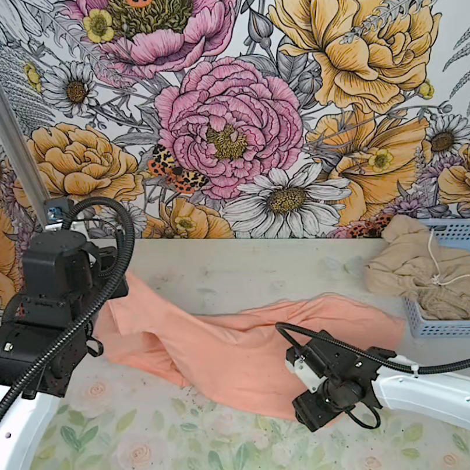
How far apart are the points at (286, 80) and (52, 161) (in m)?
0.591
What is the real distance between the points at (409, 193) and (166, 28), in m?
0.701
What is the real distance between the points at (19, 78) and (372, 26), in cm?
72.5
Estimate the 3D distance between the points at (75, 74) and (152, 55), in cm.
17.0
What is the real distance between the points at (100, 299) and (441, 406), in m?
0.419
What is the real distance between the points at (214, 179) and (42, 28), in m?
0.464
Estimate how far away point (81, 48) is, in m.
0.880
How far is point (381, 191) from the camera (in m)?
1.151
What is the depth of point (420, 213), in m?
1.211
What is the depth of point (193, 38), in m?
0.871
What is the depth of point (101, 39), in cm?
87.1
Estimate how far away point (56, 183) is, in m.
1.127
